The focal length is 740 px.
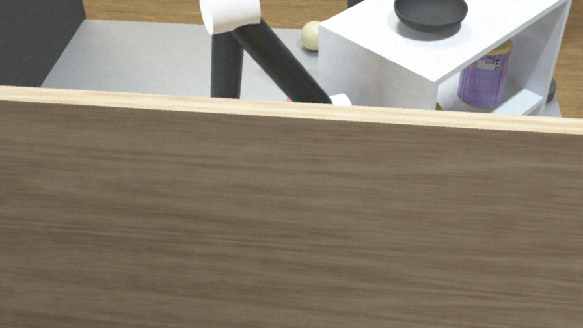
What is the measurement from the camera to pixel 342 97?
1.031 meters

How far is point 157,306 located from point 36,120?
24.6 cm

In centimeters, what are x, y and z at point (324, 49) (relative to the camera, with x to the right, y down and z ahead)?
(4.7, -16.6, 106.7)

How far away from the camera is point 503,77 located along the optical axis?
1.183 metres

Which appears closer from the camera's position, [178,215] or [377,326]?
[178,215]

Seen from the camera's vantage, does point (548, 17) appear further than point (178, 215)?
Yes

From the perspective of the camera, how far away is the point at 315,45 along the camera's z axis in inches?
67.07

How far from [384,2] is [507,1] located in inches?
7.13

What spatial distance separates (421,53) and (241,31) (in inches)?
9.84

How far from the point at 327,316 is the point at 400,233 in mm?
140

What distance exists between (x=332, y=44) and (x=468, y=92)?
11.06 inches

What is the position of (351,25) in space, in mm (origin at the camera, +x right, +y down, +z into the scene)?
(84, -197, 1047)

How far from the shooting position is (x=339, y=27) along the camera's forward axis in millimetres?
1042

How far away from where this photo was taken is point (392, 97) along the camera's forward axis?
39.75 inches

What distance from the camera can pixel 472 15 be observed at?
1062mm

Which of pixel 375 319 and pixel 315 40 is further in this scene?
pixel 315 40

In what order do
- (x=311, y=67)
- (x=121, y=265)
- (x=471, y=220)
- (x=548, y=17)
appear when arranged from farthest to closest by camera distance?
(x=311, y=67) → (x=548, y=17) → (x=121, y=265) → (x=471, y=220)

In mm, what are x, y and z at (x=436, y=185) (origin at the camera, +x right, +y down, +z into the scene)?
(120, 18, 610)

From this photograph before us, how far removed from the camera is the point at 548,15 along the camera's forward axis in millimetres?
1154

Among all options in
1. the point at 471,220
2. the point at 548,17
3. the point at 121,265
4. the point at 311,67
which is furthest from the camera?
the point at 311,67

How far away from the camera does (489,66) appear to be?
1.157 metres

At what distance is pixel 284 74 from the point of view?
3.143ft

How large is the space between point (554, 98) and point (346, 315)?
1023 millimetres
